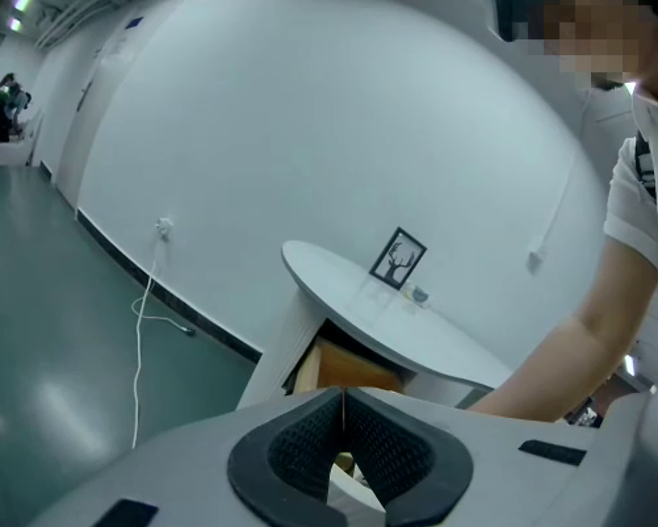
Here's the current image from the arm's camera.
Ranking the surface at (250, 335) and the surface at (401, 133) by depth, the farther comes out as the surface at (250, 335).
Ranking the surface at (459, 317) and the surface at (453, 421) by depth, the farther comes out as the surface at (459, 317).
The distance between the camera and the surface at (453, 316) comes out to 81 cm.
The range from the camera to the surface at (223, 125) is 82 cm.
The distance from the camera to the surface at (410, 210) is 78 cm.
